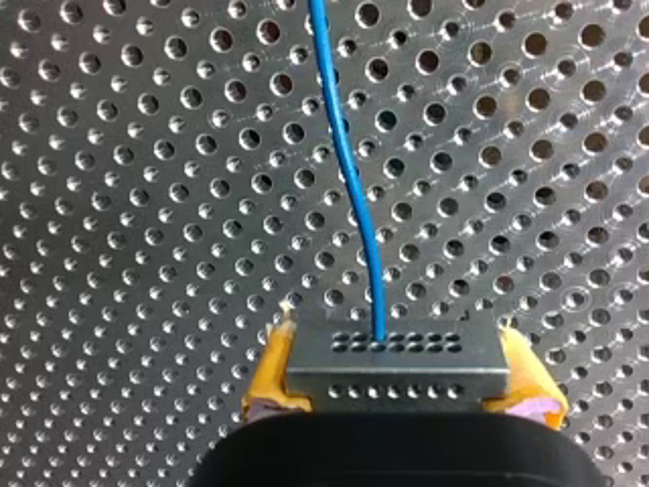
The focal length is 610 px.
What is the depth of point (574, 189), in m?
0.249
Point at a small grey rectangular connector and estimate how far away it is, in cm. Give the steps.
Location: (435, 370)
Endpoints: (289, 363), (508, 369)
Apparent span = √((508 - 289)² + (369 - 363)²) = 219 px
Physical span ≈ 4.3 cm
Depth = focal length · physical span / apparent span = 610 · 4.3 / 219 = 12.0 cm
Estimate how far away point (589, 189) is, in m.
0.252
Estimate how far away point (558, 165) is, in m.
0.246
